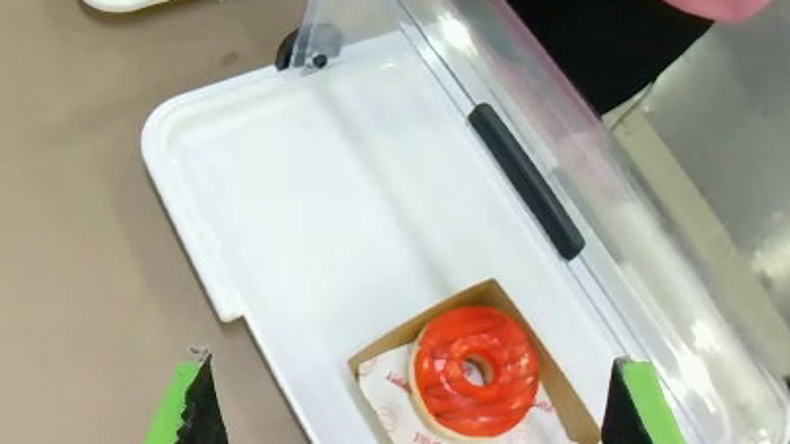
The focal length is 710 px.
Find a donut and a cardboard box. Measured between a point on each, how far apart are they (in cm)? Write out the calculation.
Donut: at (472, 336), depth ≈ 47.5 cm
Cardboard box: at (578, 421), depth ≈ 47.6 cm
Gap across the image ≈ 10.1 cm
Depth gap = 47.6 - 47.5 = 0.1 cm
Distance = √(gap across the image² + depth gap²) = √(10.1² + 0.1²) = 10.1 cm
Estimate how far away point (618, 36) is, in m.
0.886
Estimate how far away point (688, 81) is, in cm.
212.4
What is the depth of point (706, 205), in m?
1.889
